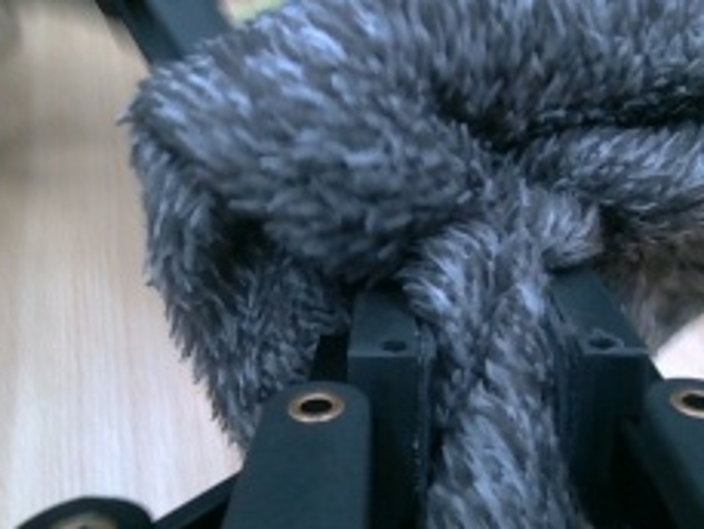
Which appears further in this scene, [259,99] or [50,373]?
[50,373]

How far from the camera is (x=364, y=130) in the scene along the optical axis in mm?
81

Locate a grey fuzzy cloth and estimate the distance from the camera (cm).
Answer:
[502,139], 8.9 cm

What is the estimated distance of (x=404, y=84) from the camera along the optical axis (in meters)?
0.083

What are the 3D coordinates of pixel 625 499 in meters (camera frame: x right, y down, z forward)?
(0.030, 0.026, 0.072)

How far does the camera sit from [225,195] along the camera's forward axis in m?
0.084

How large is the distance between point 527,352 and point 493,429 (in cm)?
1.0

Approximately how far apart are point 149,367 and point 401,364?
177 mm

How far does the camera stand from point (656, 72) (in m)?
0.086

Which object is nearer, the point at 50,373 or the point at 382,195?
the point at 382,195

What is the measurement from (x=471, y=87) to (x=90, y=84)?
308 millimetres

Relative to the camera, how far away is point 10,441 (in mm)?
218

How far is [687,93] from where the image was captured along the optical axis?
3.42 inches

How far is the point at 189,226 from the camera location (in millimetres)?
88

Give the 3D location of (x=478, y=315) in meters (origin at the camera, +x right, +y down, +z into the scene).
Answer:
(0.016, 0.006, 0.082)

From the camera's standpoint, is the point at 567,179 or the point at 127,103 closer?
the point at 567,179

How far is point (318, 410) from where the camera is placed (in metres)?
0.070

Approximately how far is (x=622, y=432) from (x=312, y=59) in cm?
5.8
